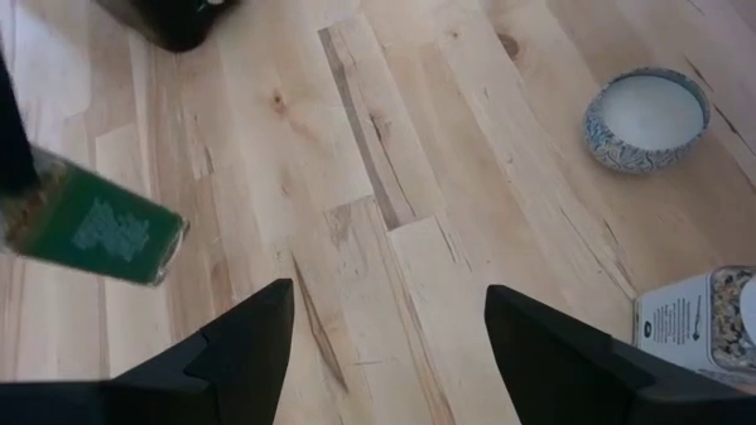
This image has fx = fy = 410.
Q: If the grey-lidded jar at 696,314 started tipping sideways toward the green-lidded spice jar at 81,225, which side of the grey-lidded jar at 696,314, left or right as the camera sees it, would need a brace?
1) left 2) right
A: 1
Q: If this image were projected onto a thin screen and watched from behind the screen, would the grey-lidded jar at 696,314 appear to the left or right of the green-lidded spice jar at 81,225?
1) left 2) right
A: 1
